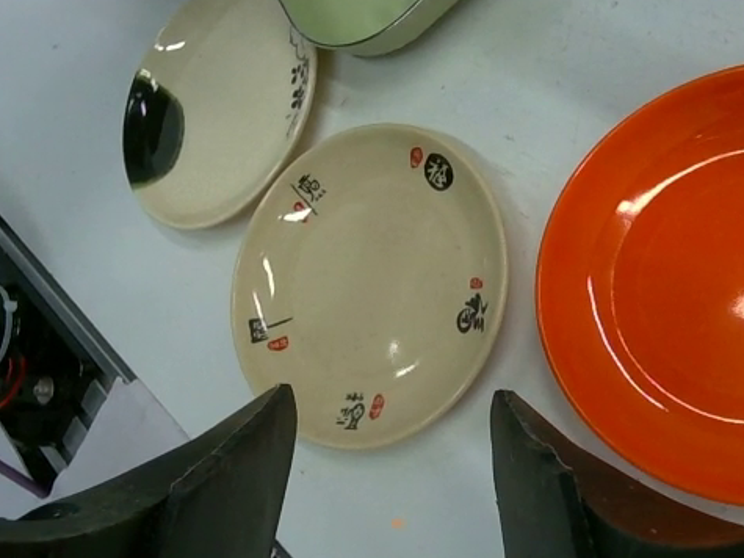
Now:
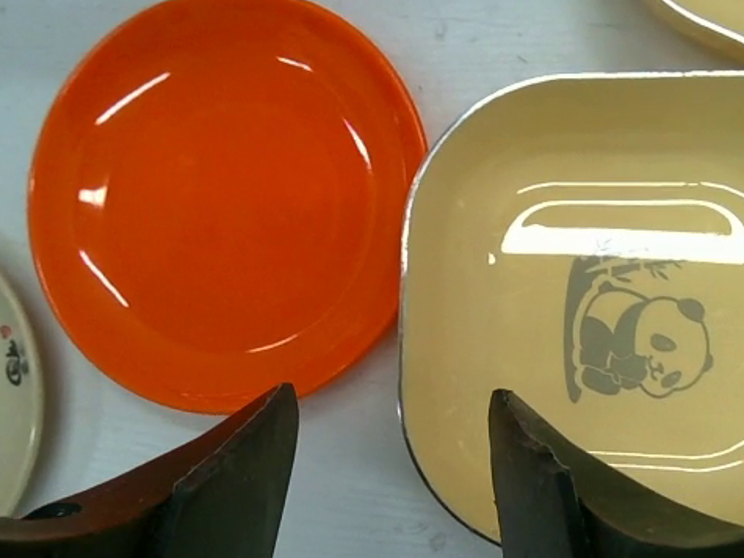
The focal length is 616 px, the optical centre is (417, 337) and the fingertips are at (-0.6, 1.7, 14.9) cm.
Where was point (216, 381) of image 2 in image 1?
[663, 444]
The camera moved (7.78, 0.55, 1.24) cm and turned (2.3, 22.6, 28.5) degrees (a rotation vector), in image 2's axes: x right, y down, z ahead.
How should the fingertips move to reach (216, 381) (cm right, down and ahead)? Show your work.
Same point in image 1: (663, 444)
Lens distortion: small
Corrected for the turn = (663, 444) rotated by (-2.3, -22.6, -28.5) degrees = (442, 395)
Shift in x = 442 - 216 = 226 px
Pixels from centre = 442 - 417 = 25 px
Depth = (focal length × move right - pixels from centre × move ahead) / shift = (616 × 7.78 - 25 × 1.24) / 226 = (4792.48 - 31) / 226 = 4761.48 / 226 = 21.1 cm
Right of the camera = (x - centre x) × depth / focal length = (216 - 417) × 21.1 / 616 = -6.9 cm
Down from the camera = (y - centre y) × depth / focal length = (381 - 337) × 21.1 / 616 = 1.5 cm
From the fingertips = (right, down, depth) - fingertips = (-6.9, 1.5, 21.1) - (-0.6, 1.7, 14.9) = (-6.3, -0.2, 6.2) cm
If I closed now, would that point be between the fingertips? no
